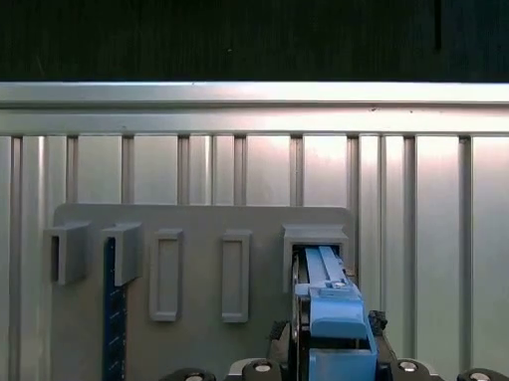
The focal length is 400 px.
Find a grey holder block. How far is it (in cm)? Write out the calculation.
Position in the image: (236, 241)
Opposite edges: (234, 322), (236, 230)
Span in the image = sqrt((236 - 234)^2 + (322 - 230)^2) = 92 px
Real span ≈ 6.0 cm
Distance = focal length * real span / span in the image = 400 * 6.0 / 92 = 26.1 cm
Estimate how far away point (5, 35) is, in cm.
110.0
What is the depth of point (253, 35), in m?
1.097
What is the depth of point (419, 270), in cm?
27.6
